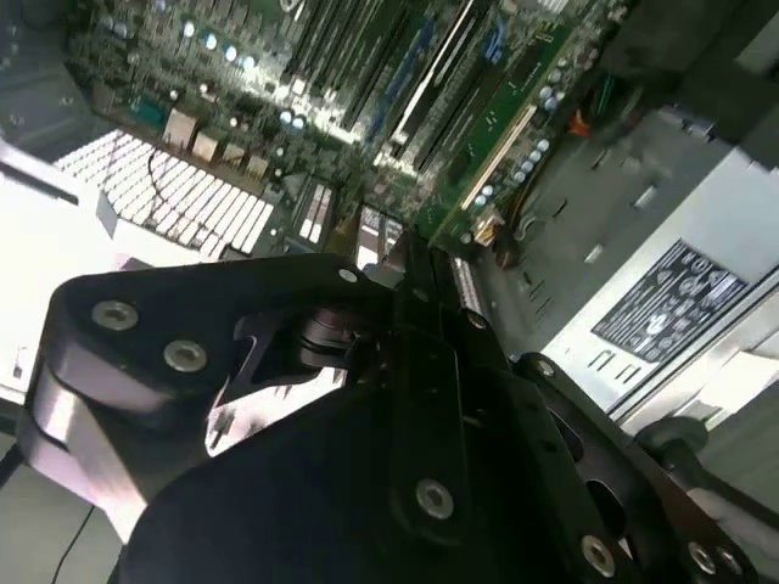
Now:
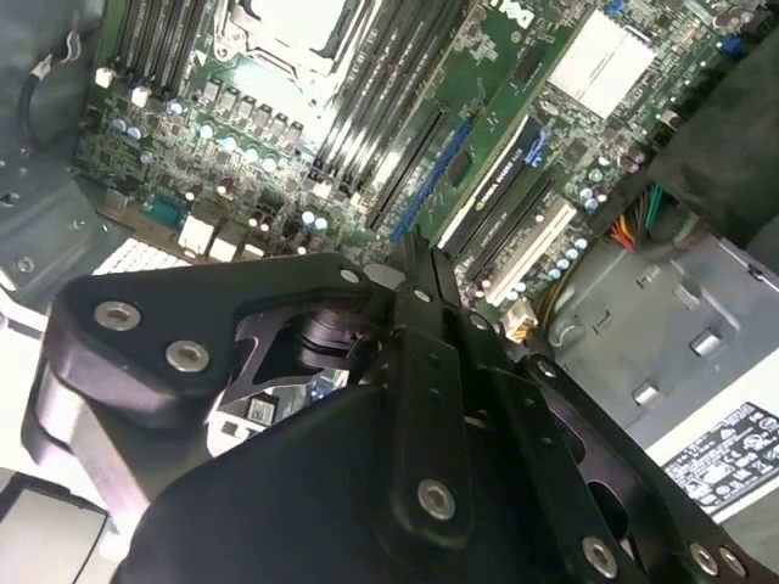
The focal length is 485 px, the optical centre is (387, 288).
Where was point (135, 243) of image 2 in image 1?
[122, 133]
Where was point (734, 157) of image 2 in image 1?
[669, 25]
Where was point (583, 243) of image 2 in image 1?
[545, 145]
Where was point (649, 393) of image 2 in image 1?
[596, 253]
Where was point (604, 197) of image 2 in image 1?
[562, 95]
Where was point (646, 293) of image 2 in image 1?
[599, 175]
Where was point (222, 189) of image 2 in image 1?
[204, 87]
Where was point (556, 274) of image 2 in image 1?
[521, 177]
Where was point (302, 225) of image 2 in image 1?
[280, 129]
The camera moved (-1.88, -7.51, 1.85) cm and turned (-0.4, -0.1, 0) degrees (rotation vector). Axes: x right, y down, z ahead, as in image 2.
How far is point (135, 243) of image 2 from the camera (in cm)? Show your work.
Same point in image 1: (122, 133)
Lens distortion: small
Corrected for the turn = (122, 133) rotated by (0.4, 0.1, 0) degrees = (123, 129)
Parallax in y = 129 − 243 = -114 px
Pixels from centre = 129 − 288 = -159 px
Depth = (focal length × move down − pixels from centre × move ahead) / parallax = (485 × (-7.51) − (-159) × 1.85) / (-114) = (-3642.35 − (-294.15)) / (-114) = -3348.2 / (-114) = 29.4 cm
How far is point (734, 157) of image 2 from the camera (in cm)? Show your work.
Same point in image 1: (669, 25)
Lens distortion: small
Corrected for the turn = (669, 25) rotated by (0.4, 0.1, 0) degrees = (671, 20)
Parallax in y = 20 − 157 = -137 px
Pixels from centre = 20 − 288 = -268 px
Depth = (focal length × move down − pixels from centre × move ahead) / parallax = (485 × (-7.51) − (-268) × 1.85) / (-137) = (-3642.35 − (-495.8)) / (-137) = -3146.55 / (-137) = 23.0 cm
